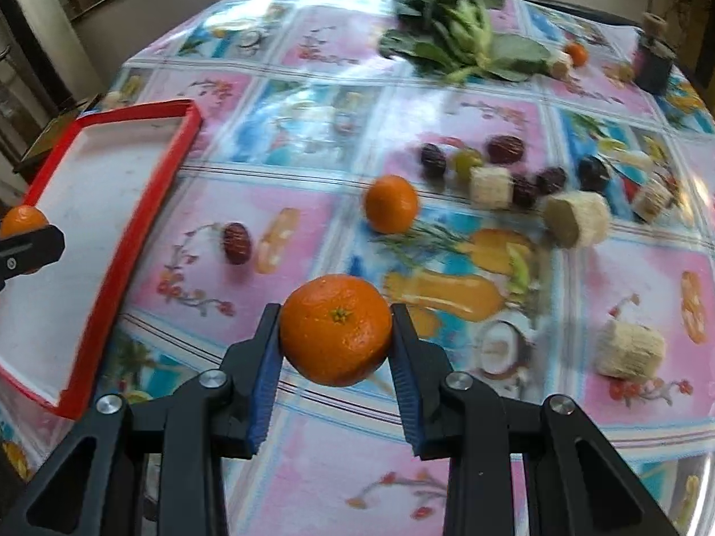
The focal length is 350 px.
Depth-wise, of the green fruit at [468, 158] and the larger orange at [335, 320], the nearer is the larger orange.
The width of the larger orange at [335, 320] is 3.3 cm.
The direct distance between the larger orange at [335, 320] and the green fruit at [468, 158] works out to 15.8 cm.
